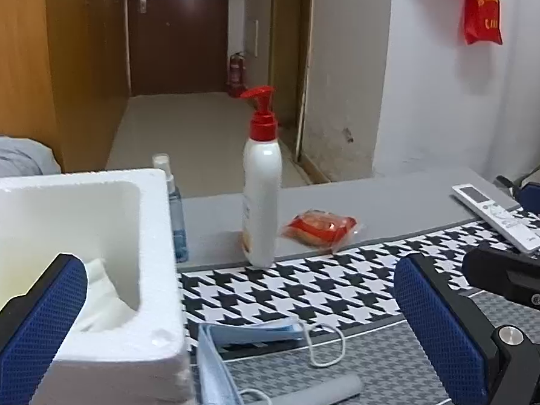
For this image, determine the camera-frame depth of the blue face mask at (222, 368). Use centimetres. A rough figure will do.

around 25 cm

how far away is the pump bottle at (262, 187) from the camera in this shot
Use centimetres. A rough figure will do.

around 37 cm

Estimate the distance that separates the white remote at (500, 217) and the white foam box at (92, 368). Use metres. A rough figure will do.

around 0.56 m

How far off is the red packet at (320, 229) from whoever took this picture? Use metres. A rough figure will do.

around 0.45 m

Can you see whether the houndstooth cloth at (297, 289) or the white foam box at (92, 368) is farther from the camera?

the houndstooth cloth

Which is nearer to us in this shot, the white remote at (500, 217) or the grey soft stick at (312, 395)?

the grey soft stick

